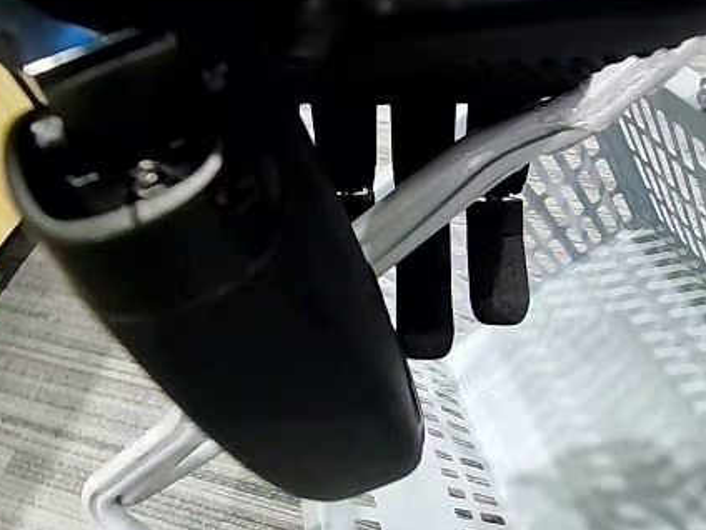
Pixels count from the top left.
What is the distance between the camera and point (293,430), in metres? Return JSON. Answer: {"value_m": 0.078}
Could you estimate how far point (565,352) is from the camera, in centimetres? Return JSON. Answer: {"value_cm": 38.8}
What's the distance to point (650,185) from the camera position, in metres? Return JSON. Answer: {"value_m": 0.318}
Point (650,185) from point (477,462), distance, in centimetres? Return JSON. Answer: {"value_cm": 23.0}
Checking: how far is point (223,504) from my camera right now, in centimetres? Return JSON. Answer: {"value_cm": 60.7}
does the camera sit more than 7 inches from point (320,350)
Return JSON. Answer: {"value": false}
